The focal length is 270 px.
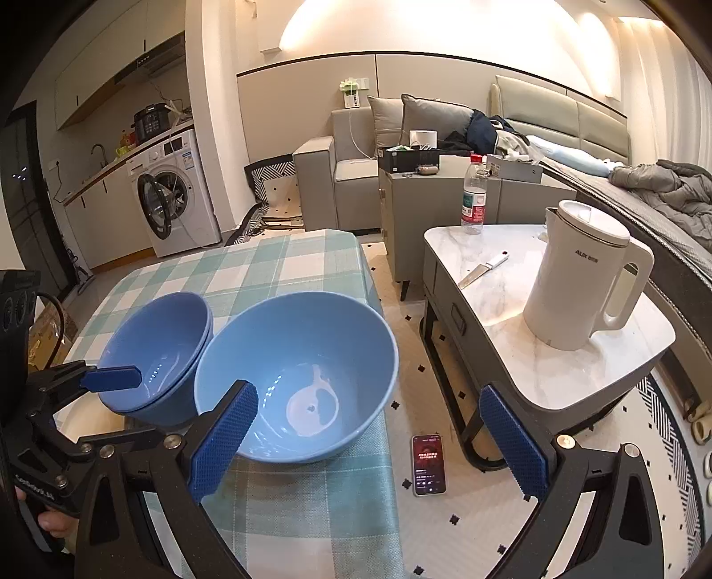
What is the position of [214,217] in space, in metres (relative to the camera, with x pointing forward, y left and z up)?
(1.552, 1.038, 0.612)

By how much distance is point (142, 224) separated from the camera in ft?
4.952

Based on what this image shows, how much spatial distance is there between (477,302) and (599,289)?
0.243 meters

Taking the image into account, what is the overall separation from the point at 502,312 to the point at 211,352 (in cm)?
47.3

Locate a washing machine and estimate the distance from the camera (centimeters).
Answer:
(173,201), 133.8 centimeters

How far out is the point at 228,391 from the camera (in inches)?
3.70

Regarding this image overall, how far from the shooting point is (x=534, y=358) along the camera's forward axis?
385 millimetres

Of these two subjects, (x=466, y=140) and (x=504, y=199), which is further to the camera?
(x=466, y=140)

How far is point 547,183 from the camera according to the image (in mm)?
754

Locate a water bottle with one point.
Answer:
(474, 196)

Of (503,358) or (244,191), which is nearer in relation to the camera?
(503,358)

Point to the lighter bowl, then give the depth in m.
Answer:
(298,370), 0.270 m

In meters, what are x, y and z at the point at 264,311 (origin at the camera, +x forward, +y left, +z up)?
(0.259, 0.104, -0.003)

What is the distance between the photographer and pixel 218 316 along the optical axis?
382 millimetres

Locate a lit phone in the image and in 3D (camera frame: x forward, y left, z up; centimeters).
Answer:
(428,466), at (58.4, -14.7, -39.1)

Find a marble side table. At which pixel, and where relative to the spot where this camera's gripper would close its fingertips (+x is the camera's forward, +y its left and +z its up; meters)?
[578,383], offset (0.203, -0.339, -0.086)

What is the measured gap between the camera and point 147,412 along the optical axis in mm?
168

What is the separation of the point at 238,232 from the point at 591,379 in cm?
190.2

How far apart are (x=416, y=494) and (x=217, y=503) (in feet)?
1.659

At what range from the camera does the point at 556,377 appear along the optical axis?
349 millimetres

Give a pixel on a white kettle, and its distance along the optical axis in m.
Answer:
(578, 285), 0.321 m

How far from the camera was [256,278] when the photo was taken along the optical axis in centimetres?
45.6

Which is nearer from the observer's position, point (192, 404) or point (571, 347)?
point (192, 404)
